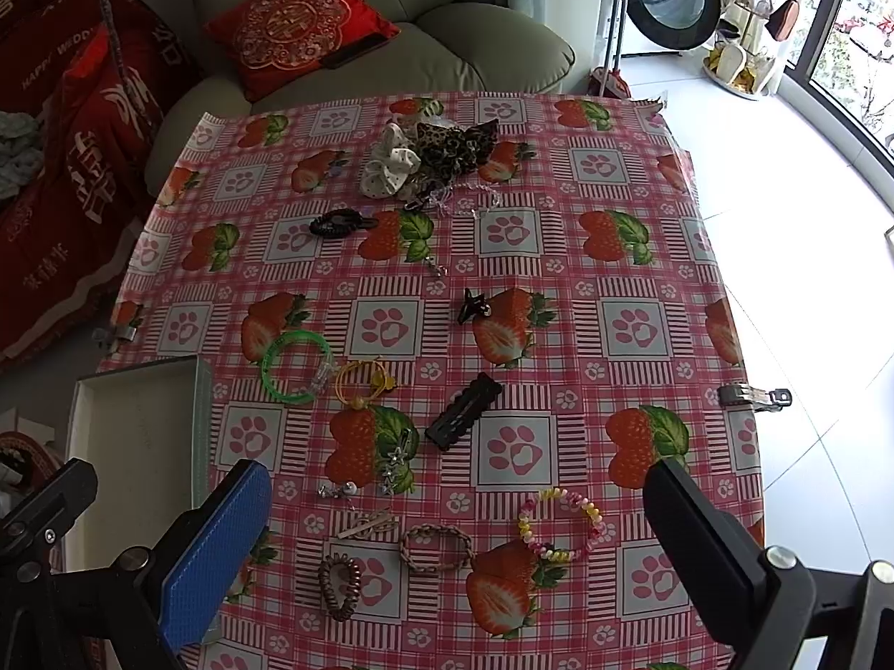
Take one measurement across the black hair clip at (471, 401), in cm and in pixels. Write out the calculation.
True size ≈ 8.1 cm
Opposite edges: (434, 445), (492, 378)
Apparent size = √((492 − 434)² + (445 − 378)²) = 89 px
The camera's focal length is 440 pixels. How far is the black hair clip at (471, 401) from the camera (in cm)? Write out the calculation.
Distance = focal length × true size ÷ apparent size = 440 × 8.1 ÷ 89 = 40.0 cm
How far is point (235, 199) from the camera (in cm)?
55.5
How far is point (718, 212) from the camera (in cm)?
124.9
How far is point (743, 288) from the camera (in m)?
1.121
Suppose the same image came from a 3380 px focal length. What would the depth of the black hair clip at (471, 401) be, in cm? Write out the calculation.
Distance = focal length × true size ÷ apparent size = 3380 × 8.1 ÷ 89 = 307.6 cm
